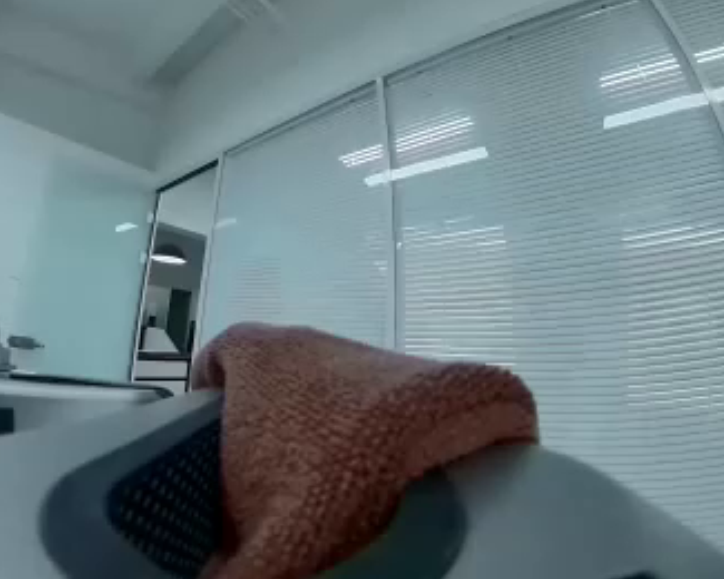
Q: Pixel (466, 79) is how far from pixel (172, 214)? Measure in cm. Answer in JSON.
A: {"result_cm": 227.7}
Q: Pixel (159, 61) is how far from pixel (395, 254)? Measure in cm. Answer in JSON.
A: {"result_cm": 242.0}
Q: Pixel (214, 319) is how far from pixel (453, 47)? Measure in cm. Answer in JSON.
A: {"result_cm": 157.8}
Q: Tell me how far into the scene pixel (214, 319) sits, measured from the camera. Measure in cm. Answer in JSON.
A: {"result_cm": 157.5}
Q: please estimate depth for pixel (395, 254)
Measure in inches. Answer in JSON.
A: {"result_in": 45.2}
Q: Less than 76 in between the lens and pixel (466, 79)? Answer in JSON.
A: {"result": true}
